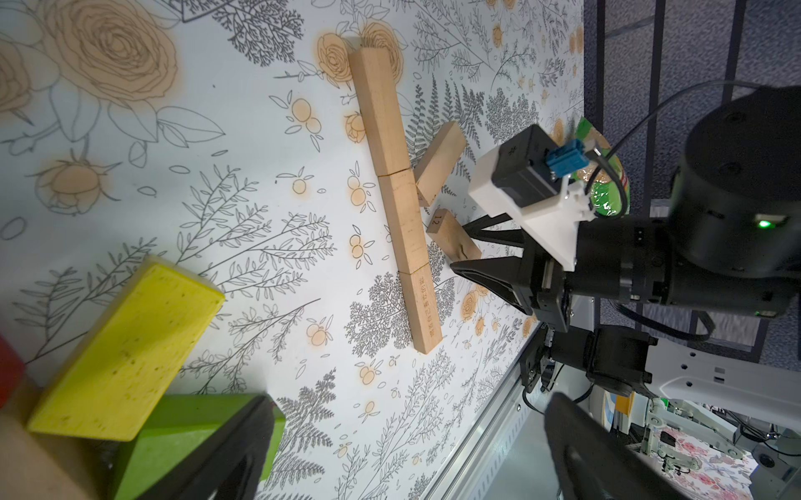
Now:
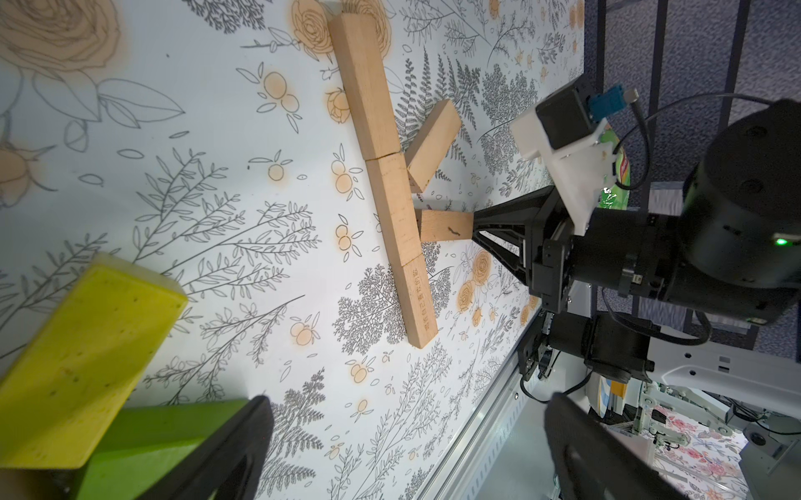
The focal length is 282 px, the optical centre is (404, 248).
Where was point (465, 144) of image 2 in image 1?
[470, 161]
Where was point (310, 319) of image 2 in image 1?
[324, 321]
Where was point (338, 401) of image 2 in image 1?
[347, 400]
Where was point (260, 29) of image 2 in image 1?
[291, 62]
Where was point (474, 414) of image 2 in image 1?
[474, 428]
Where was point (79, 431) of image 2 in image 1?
[132, 407]
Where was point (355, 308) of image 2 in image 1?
[365, 313]
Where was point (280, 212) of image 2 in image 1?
[301, 222]
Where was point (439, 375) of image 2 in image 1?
[443, 382]
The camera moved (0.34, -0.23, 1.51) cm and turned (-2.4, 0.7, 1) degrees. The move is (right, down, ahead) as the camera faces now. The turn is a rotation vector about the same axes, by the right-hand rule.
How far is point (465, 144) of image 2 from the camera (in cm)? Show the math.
Same point in image 1: (470, 161)
Lens distortion: small
Without the rotation = (470, 161) rotated by (2.4, -0.7, -1) degrees = (466, 147)
Shift in y = 147 - 144 = 3 px, too small to triangulate
Depth ≈ 27.3 cm
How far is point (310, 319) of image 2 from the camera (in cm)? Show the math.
Same point in image 1: (324, 321)
Lens distortion: small
Without the rotation = (324, 321) rotated by (2.4, -0.7, -1) degrees = (322, 310)
Shift in x = 322 - 310 = 12 px
Pixels from centre = 322 - 404 = -82 px
Depth = (focal length · move right - pixels from centre · move ahead) / shift = (282 · 0.34 - (-82) · 1.51) / 12 = (95.88 - (-123.82)) / 12 = 219.7 / 12 = 18.3 cm
